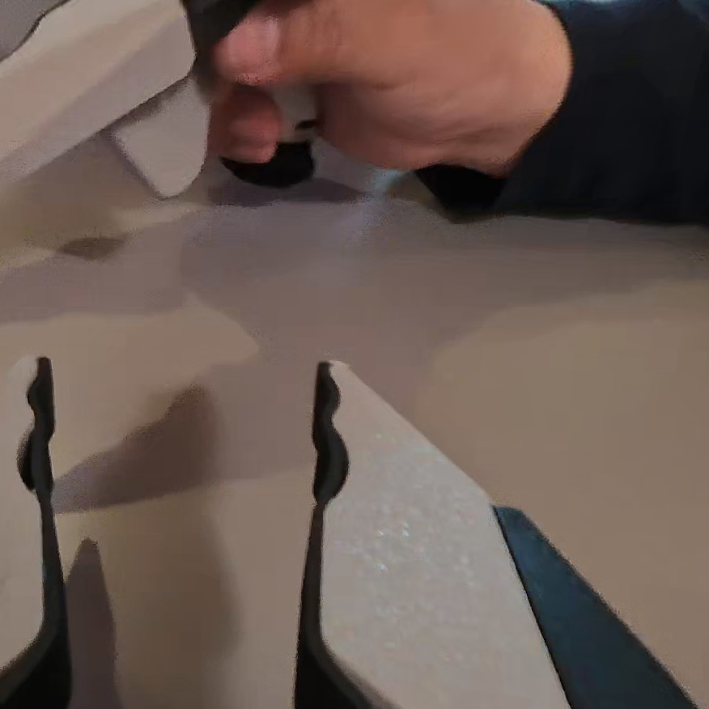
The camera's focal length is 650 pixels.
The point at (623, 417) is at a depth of 10.4 inches.
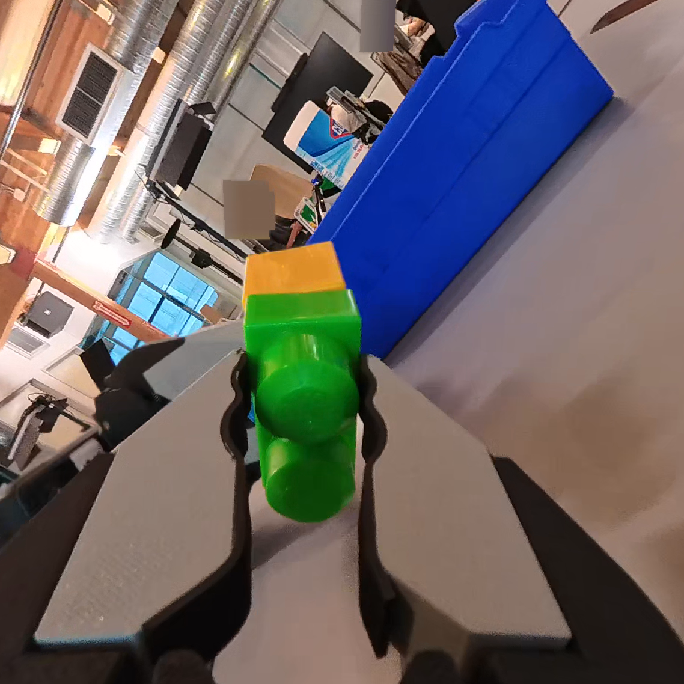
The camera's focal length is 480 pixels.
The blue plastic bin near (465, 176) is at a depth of 14.9 inches.
